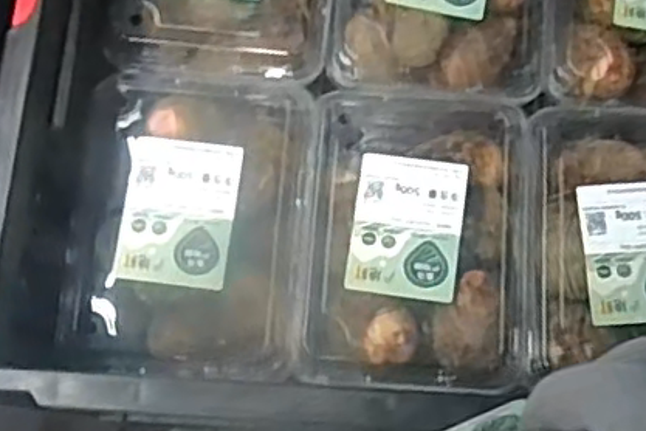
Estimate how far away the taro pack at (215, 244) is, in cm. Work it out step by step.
Opposite edges: (201, 82), (201, 374)
Real size: about 16.3 cm
Apparent size = 374 - 82 = 292 px
Focal length: about 870 px
Distance from the camera = focal length * real size / apparent size = 870 * 16.3 / 292 = 48.6 cm
